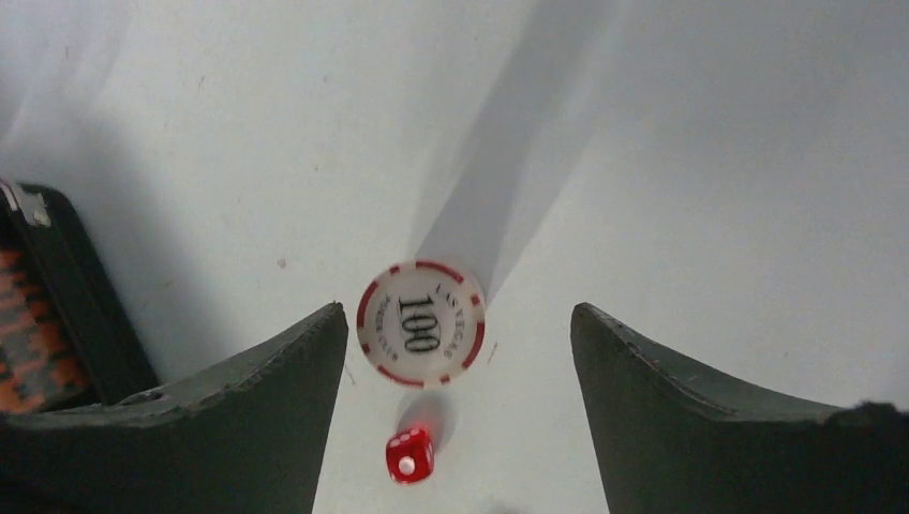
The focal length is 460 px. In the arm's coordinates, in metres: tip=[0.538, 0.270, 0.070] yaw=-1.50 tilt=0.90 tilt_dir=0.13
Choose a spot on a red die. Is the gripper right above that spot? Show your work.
Red die: at (408, 455)
Going straight down, the gripper lands at: (456, 313)
Error right in the picture ≈ -0.025 m
Error up in the picture ≈ -0.065 m
Picture right, in the arm's axes = (cos(yaw), sin(yaw)) = (cos(-1.50), sin(-1.50)) = (0.071, -0.997)
Picture up, in the arm's axes = (-sin(yaw), cos(yaw)) = (0.997, 0.071)
Move = error right · picture right + error up · picture up = -0.025 · (0.071, -0.997) + (-0.065) · (0.997, 0.071) = (-0.067, 0.020) m
New position = tip + move = (0.538, 0.270) + (-0.067, 0.020) = (0.471, 0.290) m
Length of the move = √((-0.067)² + 0.020²) = 0.070 m
Lined up (within 0.02 m)? 0.070 ≥ 0.02, so no
